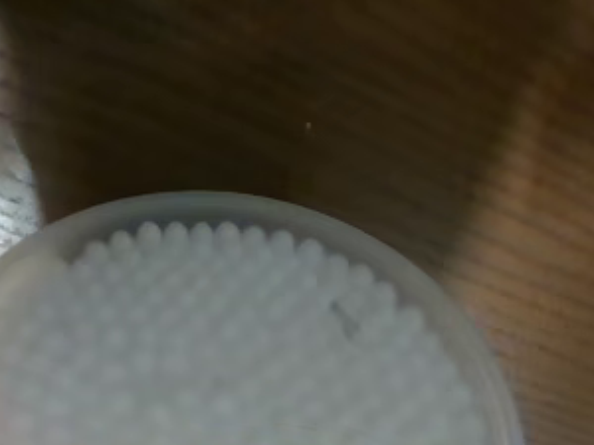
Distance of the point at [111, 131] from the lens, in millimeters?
~105 mm
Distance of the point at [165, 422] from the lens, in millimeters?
~79 mm
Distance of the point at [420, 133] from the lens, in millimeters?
~120 mm
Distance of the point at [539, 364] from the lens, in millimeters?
~174 mm
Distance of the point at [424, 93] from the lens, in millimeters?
~115 mm
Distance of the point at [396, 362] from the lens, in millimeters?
~87 mm
